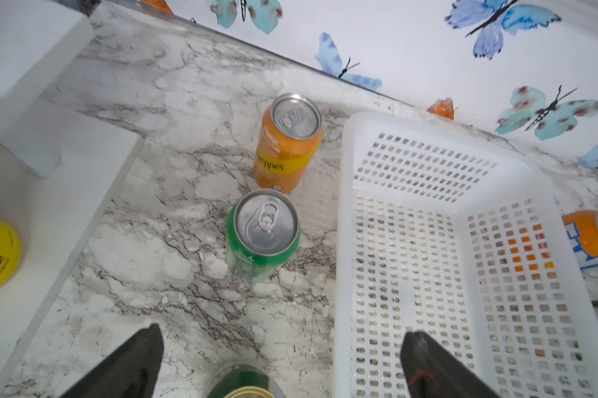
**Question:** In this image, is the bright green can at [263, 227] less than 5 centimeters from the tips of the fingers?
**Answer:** No

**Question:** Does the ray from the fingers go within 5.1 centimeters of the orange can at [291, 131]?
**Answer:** Yes

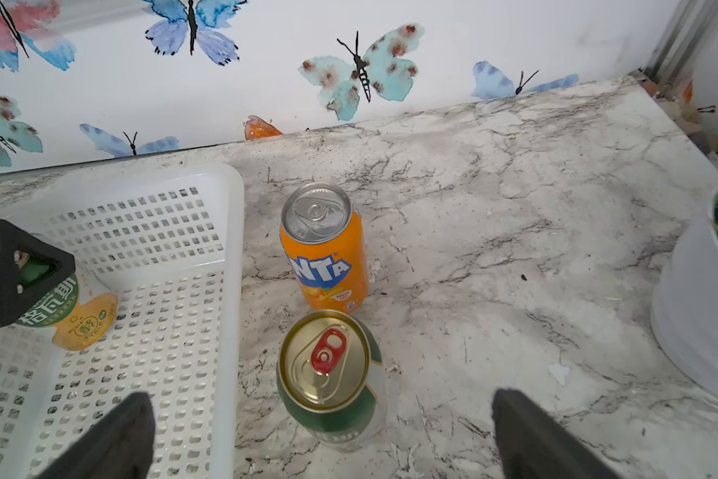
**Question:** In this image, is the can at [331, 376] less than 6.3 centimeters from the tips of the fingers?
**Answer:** No

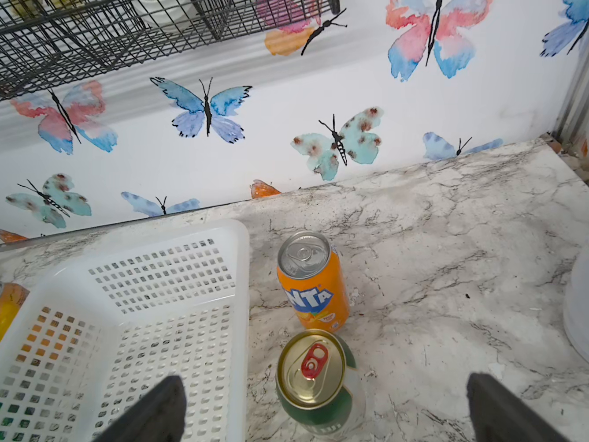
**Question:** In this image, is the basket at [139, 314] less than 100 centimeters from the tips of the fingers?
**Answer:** Yes

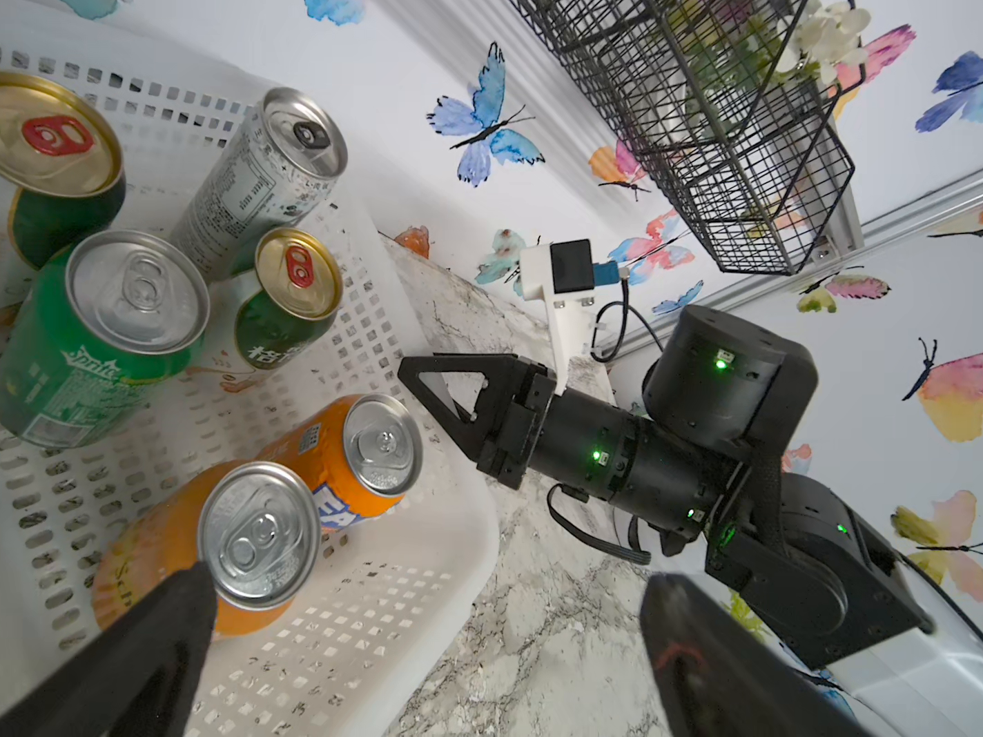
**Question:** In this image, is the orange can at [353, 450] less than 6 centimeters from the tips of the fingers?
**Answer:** No

